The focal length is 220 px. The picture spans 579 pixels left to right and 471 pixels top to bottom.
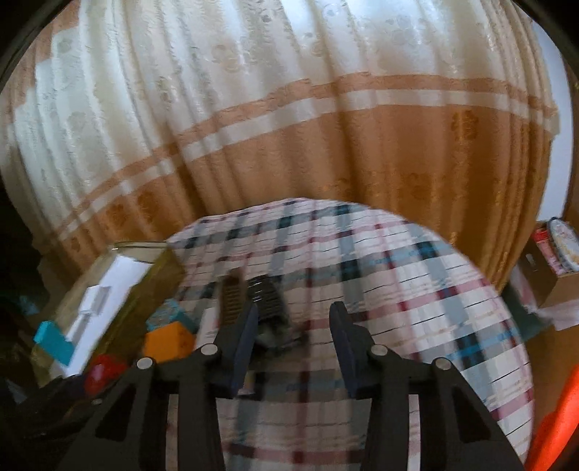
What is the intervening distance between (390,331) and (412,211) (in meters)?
0.416

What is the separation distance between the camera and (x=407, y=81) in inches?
11.46

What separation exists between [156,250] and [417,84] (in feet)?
1.787

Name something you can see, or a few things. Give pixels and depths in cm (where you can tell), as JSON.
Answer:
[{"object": "biscuit tin", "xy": [566, 240]}, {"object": "hair clip", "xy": [265, 297], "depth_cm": 15.9}]

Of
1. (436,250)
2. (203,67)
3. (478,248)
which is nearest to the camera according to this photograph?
(436,250)

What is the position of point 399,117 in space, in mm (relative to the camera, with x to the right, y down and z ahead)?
(217, -266, 353)

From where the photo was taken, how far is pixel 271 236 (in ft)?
0.977

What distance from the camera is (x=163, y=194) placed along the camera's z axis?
510 millimetres

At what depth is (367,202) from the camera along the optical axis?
410 millimetres

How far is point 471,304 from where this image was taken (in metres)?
0.131

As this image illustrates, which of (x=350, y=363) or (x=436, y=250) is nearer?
(x=350, y=363)

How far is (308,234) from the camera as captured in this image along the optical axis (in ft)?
0.897

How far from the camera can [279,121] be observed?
0.325 meters

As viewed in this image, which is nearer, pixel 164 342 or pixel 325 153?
pixel 164 342

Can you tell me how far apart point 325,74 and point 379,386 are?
16.86 inches

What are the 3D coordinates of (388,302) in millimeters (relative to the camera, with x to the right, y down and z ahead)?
(80, 44, 169)

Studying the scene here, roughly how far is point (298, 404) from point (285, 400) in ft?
0.034

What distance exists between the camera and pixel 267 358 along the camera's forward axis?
0.539 feet
